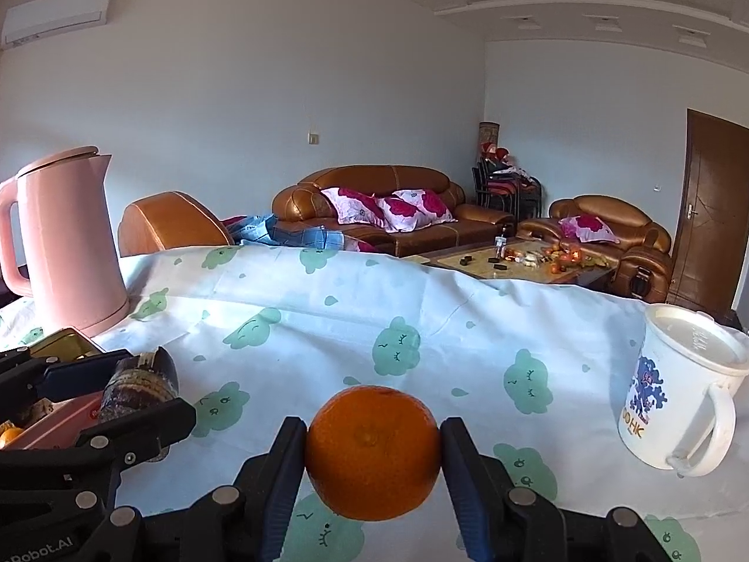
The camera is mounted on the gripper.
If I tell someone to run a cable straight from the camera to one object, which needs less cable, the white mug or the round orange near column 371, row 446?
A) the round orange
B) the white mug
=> A
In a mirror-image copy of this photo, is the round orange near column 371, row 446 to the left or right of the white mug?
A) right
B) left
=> A
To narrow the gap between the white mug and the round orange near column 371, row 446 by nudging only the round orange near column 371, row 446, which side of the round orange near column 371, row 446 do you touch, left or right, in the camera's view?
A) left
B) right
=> A
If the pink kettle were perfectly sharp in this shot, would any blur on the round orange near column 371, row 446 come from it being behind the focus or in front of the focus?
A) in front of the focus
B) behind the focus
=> A
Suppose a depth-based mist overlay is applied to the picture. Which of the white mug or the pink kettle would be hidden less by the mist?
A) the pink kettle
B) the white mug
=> B
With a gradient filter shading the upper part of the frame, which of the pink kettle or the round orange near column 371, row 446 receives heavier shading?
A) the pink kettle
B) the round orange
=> A
